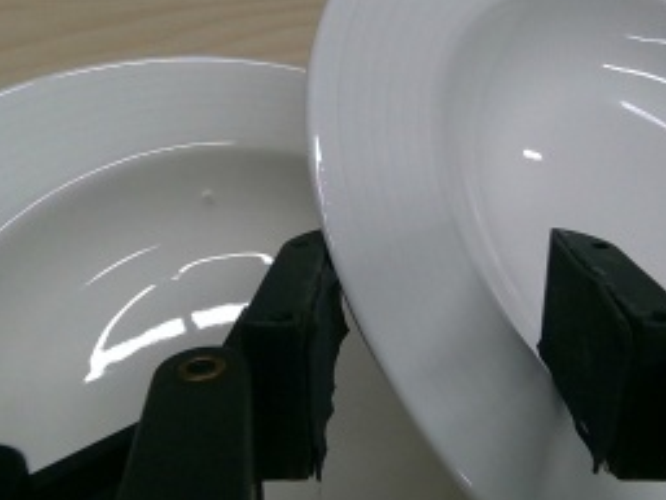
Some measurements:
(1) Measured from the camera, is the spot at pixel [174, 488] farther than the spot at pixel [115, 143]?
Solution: no
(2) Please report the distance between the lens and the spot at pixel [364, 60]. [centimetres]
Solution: approximately 10.7 cm
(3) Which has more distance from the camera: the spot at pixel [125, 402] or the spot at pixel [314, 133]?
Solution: the spot at pixel [125, 402]
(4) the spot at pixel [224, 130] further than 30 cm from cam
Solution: no
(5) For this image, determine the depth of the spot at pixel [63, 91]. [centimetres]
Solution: approximately 16.2 cm
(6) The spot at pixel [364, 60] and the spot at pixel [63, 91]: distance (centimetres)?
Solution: approximately 9.6 cm
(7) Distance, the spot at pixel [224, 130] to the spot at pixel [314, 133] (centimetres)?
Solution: approximately 8.6 cm
